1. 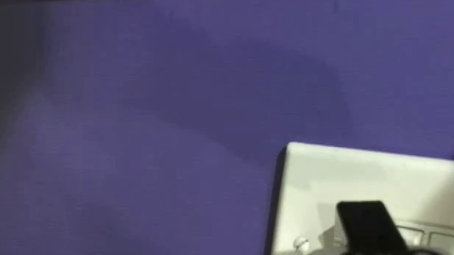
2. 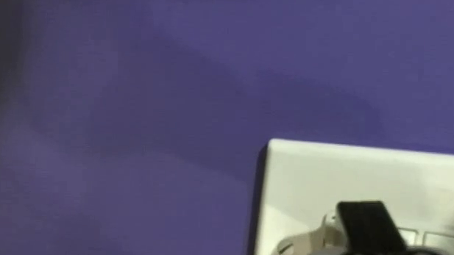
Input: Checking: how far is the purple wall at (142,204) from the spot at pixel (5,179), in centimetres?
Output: around 9.3cm
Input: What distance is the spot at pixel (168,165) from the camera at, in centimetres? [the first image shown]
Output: around 25.4cm
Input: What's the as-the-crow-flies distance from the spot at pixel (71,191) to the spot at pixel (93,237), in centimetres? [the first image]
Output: around 2.9cm
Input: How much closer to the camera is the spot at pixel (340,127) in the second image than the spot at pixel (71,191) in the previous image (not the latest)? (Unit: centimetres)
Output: 9.9cm
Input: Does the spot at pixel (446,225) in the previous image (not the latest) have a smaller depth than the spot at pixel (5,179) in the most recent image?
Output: yes
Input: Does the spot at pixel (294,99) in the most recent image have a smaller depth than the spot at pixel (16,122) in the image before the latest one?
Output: yes
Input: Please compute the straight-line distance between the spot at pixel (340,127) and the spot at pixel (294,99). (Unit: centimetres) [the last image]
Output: around 2.1cm
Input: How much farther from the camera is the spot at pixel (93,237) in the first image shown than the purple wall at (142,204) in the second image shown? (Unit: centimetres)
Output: 4.1cm
